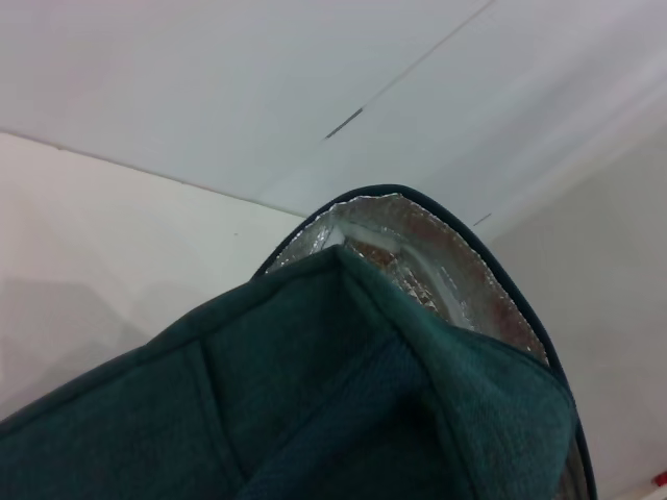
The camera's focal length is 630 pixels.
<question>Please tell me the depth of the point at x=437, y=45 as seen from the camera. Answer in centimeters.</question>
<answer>I'd estimate 55.6 centimeters.</answer>
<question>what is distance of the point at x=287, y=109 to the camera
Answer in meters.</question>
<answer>0.531 meters.</answer>
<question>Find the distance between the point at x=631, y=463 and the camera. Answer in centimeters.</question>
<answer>The camera is 147.7 centimeters from the point at x=631, y=463.</answer>
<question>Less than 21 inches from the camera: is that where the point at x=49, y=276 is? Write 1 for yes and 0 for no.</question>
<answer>1</answer>
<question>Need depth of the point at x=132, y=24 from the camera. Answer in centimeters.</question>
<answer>Maybe 37.0 centimeters.</answer>
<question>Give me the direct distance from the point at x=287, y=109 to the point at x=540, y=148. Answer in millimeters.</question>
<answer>About 611 millimeters, straight-line.</answer>
